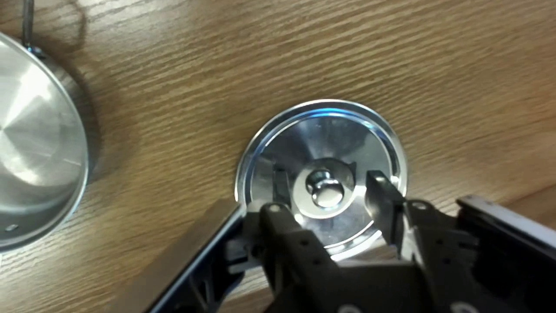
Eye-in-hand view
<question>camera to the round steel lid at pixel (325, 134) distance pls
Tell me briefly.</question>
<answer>173 mm.</answer>
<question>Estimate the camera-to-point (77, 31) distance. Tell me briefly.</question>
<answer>About 149 mm from the camera.</answer>
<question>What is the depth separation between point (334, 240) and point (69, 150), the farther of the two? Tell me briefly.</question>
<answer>That's about 61 mm.</answer>
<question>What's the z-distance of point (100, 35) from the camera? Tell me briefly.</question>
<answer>Maybe 151 mm.</answer>
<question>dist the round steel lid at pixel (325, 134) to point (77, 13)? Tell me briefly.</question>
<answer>My estimate is 133 mm.</answer>
